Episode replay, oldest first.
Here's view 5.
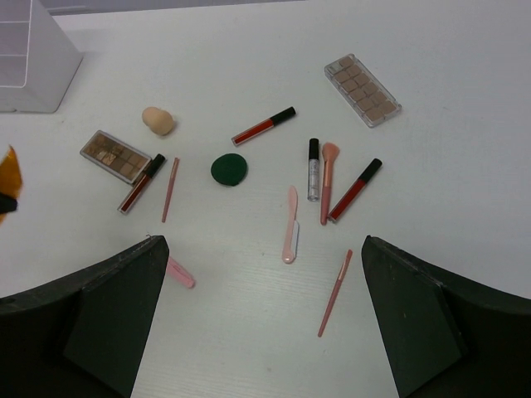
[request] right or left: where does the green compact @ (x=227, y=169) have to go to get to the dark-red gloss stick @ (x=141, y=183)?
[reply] left
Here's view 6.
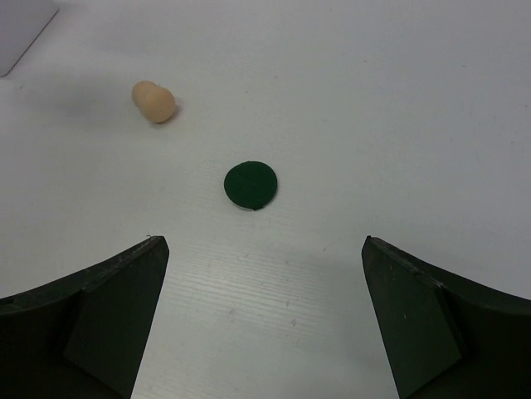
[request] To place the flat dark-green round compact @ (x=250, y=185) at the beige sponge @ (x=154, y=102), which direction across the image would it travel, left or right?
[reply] left
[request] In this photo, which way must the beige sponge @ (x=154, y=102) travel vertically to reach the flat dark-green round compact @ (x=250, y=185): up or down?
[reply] down
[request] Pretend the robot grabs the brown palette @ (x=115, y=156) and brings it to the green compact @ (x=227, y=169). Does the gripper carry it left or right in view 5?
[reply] right
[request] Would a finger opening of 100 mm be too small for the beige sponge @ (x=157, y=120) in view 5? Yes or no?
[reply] no
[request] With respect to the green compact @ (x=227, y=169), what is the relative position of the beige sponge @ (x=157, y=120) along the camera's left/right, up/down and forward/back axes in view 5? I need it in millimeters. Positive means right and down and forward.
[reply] -109, -77, +31
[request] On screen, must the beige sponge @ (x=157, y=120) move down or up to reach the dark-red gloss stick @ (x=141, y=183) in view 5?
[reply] down
